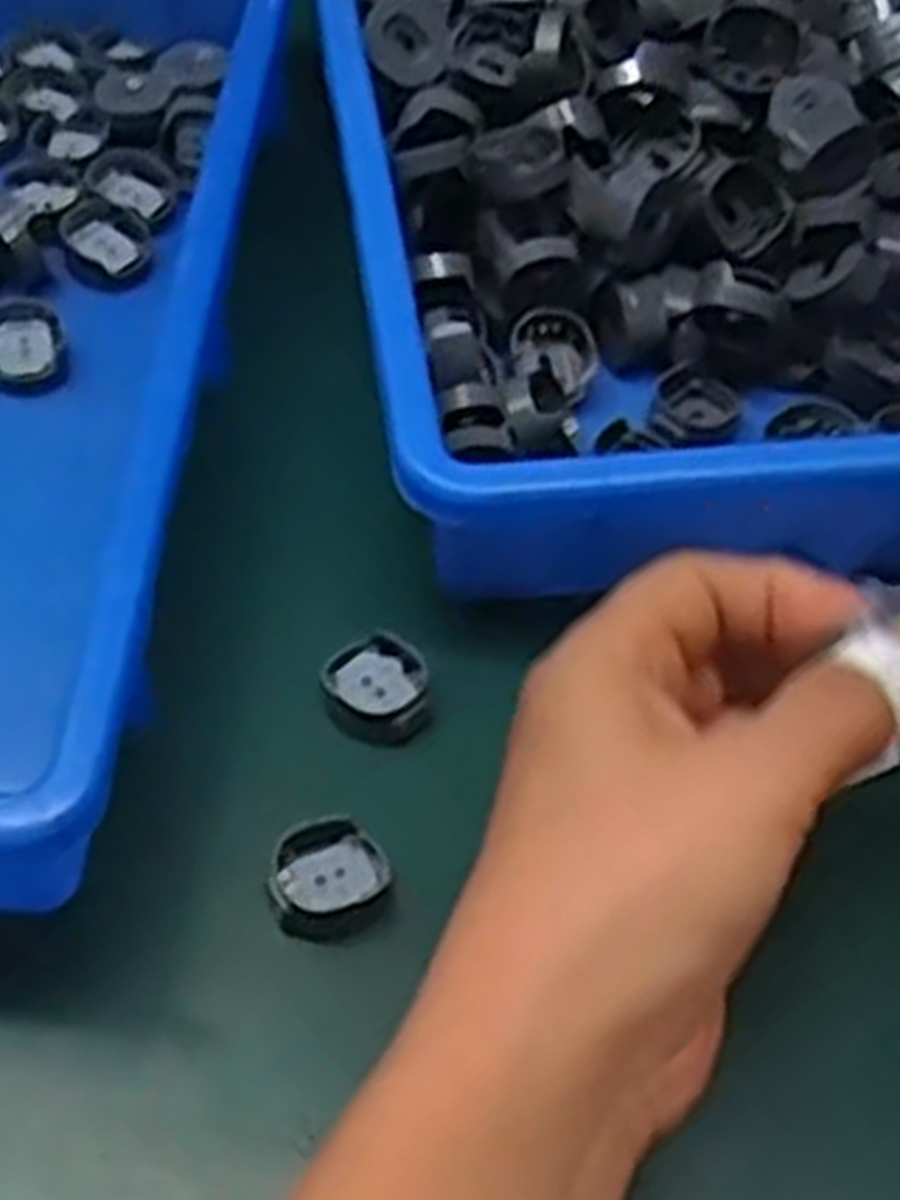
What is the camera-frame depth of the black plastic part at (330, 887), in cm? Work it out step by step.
Edge pixels: (266, 879), (393, 879)
Actual size across the view ≈ 3.0 cm
Size in the image = 393 − 266 = 127 px
Focal length ≈ 1590 px
Depth = focal length × actual size ÷ size in the image = 1590 × 3.0 ÷ 127 = 37.6 cm
